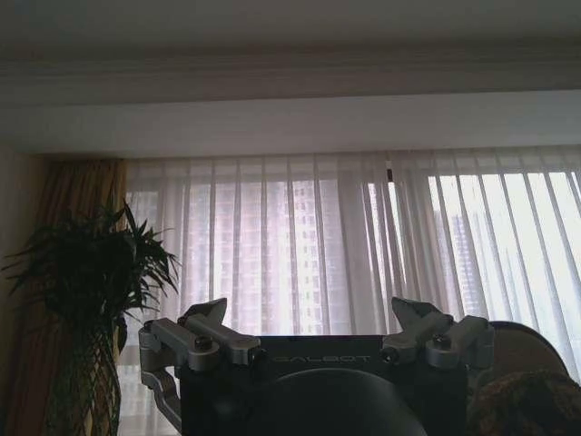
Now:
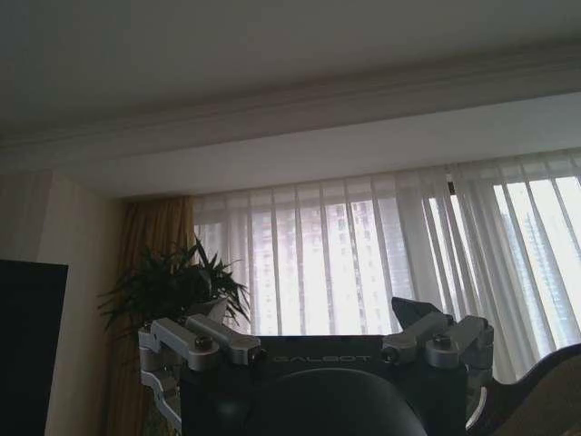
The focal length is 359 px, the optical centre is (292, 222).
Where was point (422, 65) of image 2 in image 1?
[371, 48]
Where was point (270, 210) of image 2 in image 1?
[210, 182]
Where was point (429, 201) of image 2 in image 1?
[368, 186]
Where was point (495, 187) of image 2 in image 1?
[429, 178]
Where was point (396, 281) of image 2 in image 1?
[330, 265]
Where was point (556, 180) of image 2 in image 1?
[483, 176]
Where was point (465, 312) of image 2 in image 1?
[391, 293]
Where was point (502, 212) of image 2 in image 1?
[433, 202]
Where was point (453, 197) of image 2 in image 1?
[390, 184]
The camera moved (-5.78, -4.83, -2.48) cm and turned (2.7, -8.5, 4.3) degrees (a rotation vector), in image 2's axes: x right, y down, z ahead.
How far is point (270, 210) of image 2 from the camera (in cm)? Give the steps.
Same point in image 1: (210, 182)
Lens distortion: small
Without the rotation = (210, 182) rotated by (-2.7, 8.5, -4.3) degrees = (263, 204)
Parallax in x = 263 - 270 = -7 px, too small to triangulate
Depth by eye ≈ 276.3 cm
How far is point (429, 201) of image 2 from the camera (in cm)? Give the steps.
Same point in image 1: (368, 186)
Lens distortion: small
Without the rotation = (368, 186) rotated by (-2.7, 8.5, -4.3) degrees = (423, 194)
Parallax in y = 194 - 201 = -7 px, too small to triangulate
Depth by eye ≈ 261.3 cm
